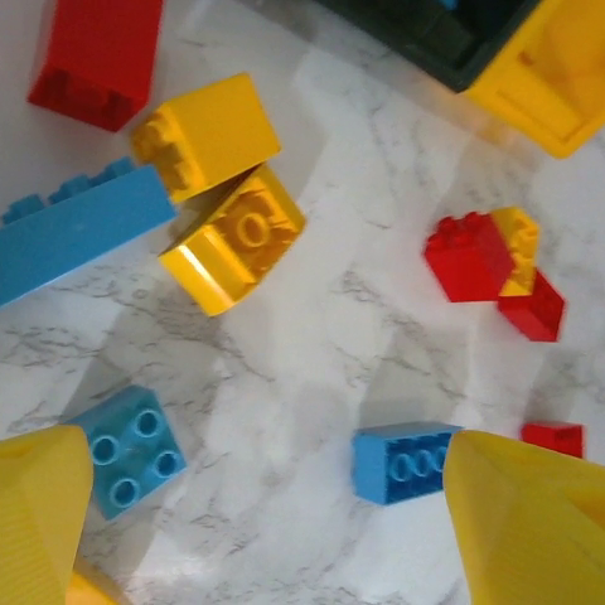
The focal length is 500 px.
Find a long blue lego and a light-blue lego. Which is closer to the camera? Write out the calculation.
Long blue lego: at (57, 232), depth: about 14.0 cm
Light-blue lego: at (129, 451), depth: about 16.1 cm
Depths: 14.0 < 16.1
Answer: long blue lego
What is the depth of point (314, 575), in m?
0.230
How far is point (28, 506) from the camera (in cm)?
7.3
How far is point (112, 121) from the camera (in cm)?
17.4
